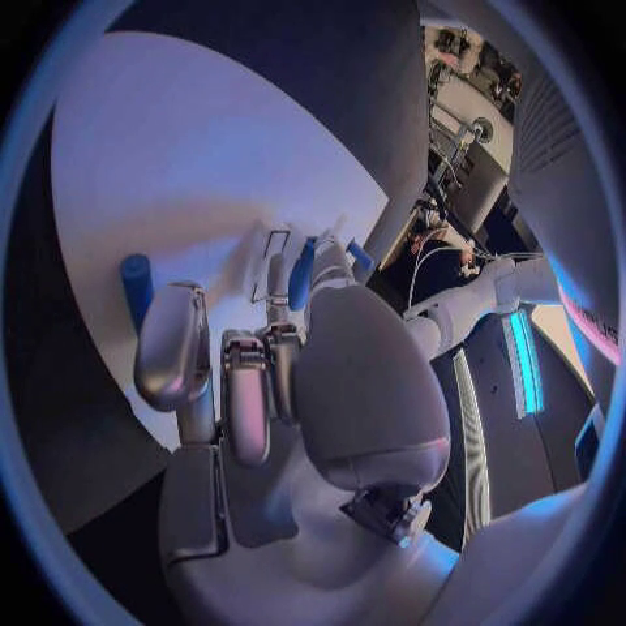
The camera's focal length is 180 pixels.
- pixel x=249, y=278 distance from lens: 13.7 cm
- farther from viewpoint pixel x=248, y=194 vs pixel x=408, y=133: Pixel x=408, y=133
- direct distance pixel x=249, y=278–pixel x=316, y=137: 9.9 cm
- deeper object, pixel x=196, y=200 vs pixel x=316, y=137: Pixel x=316, y=137
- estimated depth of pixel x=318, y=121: 9.0 cm
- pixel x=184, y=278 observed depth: 8.8 cm
